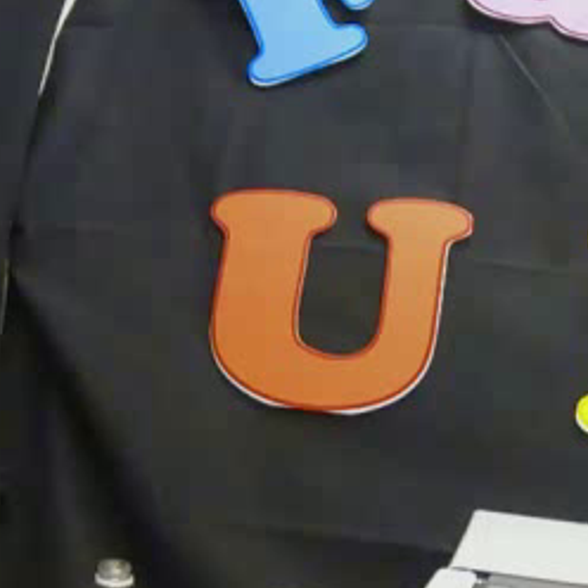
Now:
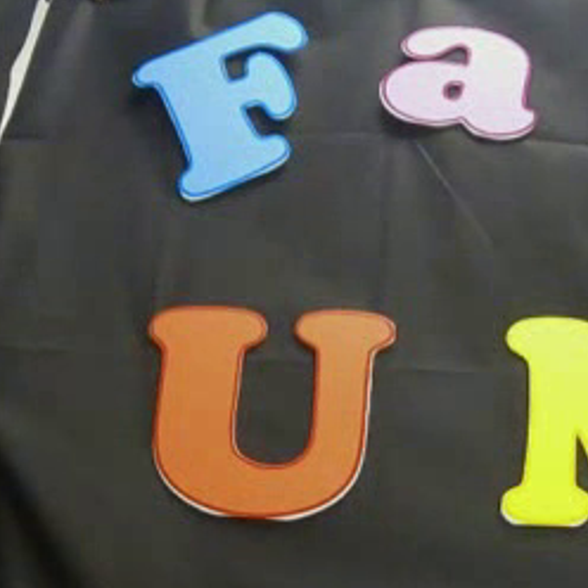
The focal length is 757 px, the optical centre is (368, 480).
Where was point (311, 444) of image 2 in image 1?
[379, 336]
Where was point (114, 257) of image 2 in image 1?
[178, 141]
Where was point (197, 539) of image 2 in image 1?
[253, 430]
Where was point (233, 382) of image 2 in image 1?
[298, 269]
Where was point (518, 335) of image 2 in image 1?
out of view
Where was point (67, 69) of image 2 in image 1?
out of view
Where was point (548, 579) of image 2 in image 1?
out of view
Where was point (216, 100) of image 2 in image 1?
out of view
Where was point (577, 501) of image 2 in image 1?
out of view
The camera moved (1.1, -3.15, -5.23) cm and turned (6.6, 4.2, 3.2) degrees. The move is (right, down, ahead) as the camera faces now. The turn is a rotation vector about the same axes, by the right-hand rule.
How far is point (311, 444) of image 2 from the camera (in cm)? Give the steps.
Match in image 1: (379, 336)
Lens distortion: too large to triangulate
Estimated depth ≈ 91.7 cm
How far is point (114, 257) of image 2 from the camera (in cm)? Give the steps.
Match in image 1: (178, 141)
Lens distortion: too large to triangulate
Estimated depth ≈ 92.8 cm
